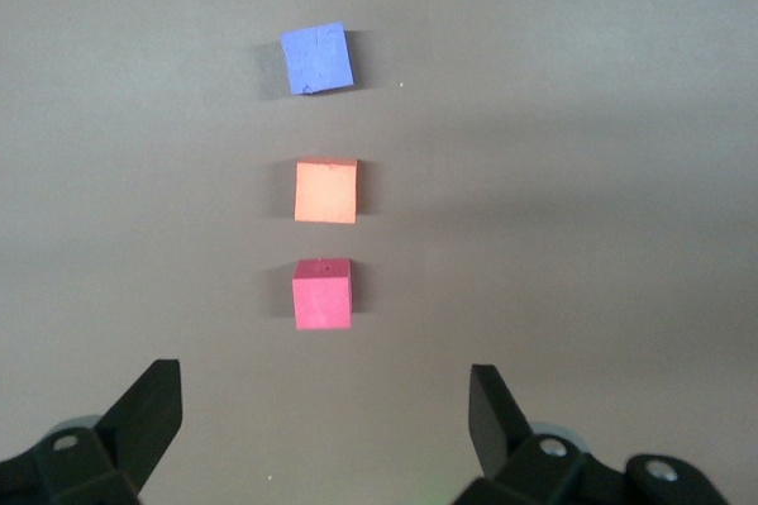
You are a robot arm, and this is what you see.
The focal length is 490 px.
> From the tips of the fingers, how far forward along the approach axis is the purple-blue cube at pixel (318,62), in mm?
322 mm.
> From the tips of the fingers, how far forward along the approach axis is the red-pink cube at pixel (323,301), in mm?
362 mm.
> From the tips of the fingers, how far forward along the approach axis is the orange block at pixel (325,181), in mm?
340 mm.
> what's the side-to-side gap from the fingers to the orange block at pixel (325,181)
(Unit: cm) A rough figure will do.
Left: 2 cm.
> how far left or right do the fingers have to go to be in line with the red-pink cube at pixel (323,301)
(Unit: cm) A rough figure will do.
Left: 3 cm.
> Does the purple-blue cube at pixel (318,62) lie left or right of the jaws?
Left.
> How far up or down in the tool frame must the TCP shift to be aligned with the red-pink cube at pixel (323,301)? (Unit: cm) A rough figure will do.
Down: 7 cm.
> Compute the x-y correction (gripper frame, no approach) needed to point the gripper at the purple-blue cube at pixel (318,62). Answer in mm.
Left: 27 mm and up: 173 mm.
